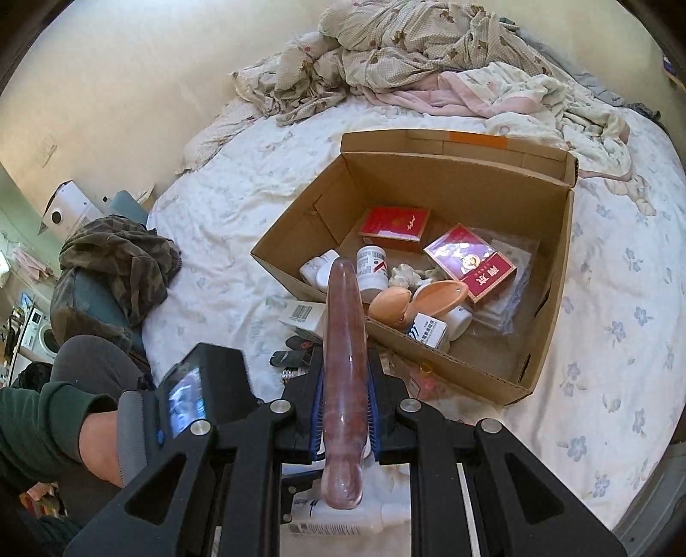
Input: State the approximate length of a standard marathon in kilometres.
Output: About 42 kilometres
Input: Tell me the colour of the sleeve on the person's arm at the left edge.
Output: The sleeve is dark green.
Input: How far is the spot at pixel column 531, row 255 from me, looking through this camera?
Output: about 22.4 cm
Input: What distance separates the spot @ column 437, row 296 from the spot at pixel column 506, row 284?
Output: about 8.0 cm
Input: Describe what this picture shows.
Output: A black gripper holds a long, translucent pinkish object in front of an open cardboard box of small packages and bottles on a bed with rumpled bedding, while a person's arm and leg show at the left.
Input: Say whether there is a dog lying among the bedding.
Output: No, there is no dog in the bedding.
